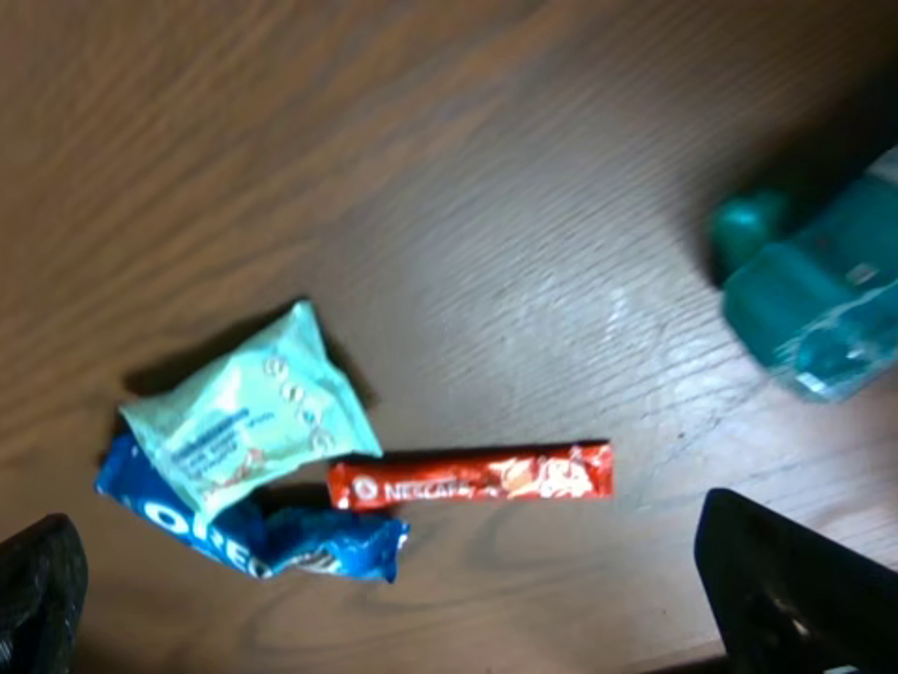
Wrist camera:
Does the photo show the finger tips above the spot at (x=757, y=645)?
Yes.
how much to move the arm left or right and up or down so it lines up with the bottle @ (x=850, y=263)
Right 6.3 inches; up 0.3 inches.
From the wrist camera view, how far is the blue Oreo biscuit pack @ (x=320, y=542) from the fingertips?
10.5 inches.
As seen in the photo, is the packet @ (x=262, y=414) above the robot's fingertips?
Yes.
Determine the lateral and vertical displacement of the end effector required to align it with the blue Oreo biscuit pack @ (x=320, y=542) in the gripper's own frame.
Left 1.3 inches; down 7.1 inches.
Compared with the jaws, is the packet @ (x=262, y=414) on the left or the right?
Left.
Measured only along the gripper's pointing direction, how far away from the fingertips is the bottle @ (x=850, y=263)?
4.9 inches.
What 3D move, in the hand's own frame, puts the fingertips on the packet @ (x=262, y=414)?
Left 2.3 inches; down 3.7 inches; forward 7.5 inches.
